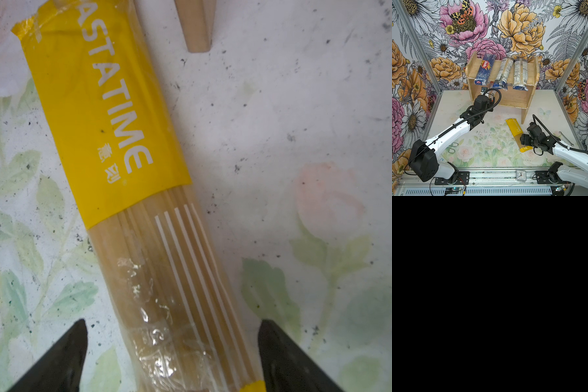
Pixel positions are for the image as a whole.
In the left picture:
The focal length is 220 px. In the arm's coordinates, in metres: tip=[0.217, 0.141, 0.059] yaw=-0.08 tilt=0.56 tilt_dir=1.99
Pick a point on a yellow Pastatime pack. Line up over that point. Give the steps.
Yellow Pastatime pack: pixel (110, 112)
Where the gripper would land: (180, 315)
Offset right in the picture ≈ -0.043 m
Offset up in the picture ≈ 0.103 m
Picture right, in the arm's axes = (cos(yaw), sin(yaw)) = (cos(-0.08), sin(-0.08)) = (0.997, -0.080)
Picture up, in the arm's axes = (-sin(yaw), cos(yaw)) = (0.080, 0.997)
Move = offset right × picture right + offset up × picture up = -0.043 × (0.997, -0.080) + 0.103 × (0.080, 0.997) = (-0.035, 0.106) m
Target = tip + move = (0.217, 0.141) + (-0.035, 0.106) = (0.182, 0.247) m
Length of the move = √((-0.035)² + 0.106²) = 0.112 m
Lined up to begin with (within 0.02 m)? 0.112 ≥ 0.02, so no
